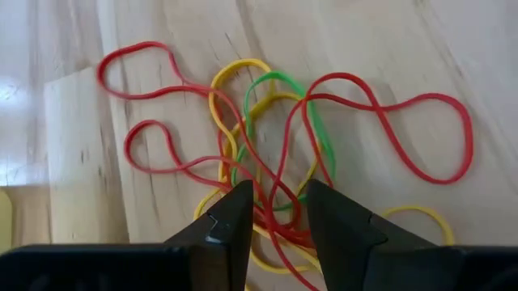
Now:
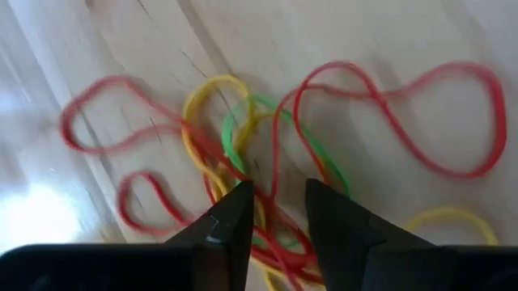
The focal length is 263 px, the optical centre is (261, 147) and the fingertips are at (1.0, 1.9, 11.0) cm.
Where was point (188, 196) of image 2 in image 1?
[197, 150]
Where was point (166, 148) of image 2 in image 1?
[188, 107]
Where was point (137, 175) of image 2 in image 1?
[153, 124]
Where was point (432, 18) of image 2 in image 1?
[427, 59]
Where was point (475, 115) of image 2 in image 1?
[450, 136]
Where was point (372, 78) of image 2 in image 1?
[374, 93]
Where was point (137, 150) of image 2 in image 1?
[161, 103]
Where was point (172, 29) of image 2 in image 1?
[224, 17]
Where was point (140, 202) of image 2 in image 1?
[147, 147]
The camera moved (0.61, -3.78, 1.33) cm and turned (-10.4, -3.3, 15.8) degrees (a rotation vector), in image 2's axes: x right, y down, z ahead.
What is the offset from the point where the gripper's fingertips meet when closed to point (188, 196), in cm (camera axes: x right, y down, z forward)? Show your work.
In image 1: (197, 150)
Lens distortion: small
Without the rotation = (197, 150) rotated by (10.4, 3.3, -15.8) degrees = (209, 118)
Shift in y = 118 - 196 = -78 px
Pixels from centre = 118 - 147 = -29 px
Depth = (focal length · move down - pixels from centre · move ahead) / shift = (263 · (-3.78) - (-29) · 1.33) / (-78) = (-994.14 - (-38.57)) / (-78) = -955.57 / (-78) = 12.3 cm
Right of the camera = (x - centre x) · depth / focal length = (188 - 261) · 12.3 / 263 = -3.4 cm
Down from the camera = (y - centre y) · depth / focal length = (196 - 147) · 12.3 / 263 = 2.3 cm
Offset = (right, down, depth) - fingertips = (-3.4, 2.3, 12.3) - (1.0, 1.9, 11.0) = (-4.4, 0.4, 1.3) cm
Between the fingers? maybe
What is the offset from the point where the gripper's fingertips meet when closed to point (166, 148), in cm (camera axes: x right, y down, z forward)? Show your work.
In image 1: (188, 107)
Lens distortion: small
Without the rotation = (188, 107) rotated by (10.4, 3.3, -15.8) degrees = (187, 78)
Shift in y = 78 - 148 = -70 px
Pixels from centre = 78 - 147 = -69 px
Depth = (focal length · move down - pixels from centre · move ahead) / shift = (263 · (-3.78) - (-69) · 1.33) / (-70) = (-994.14 - (-91.77)) / (-70) = -902.37 / (-70) = 12.9 cm
Right of the camera = (x - centre x) · depth / focal length = (166 - 261) · 12.9 / 263 = -4.7 cm
Down from the camera = (y - centre y) · depth / focal length = (148 - 147) · 12.9 / 263 = 0.0 cm
Offset = (right, down, depth) - fingertips = (-4.7, 0.0, 12.9) - (1.0, 1.9, 11.0) = (-5.7, -1.9, 1.9) cm
Between the fingers? no
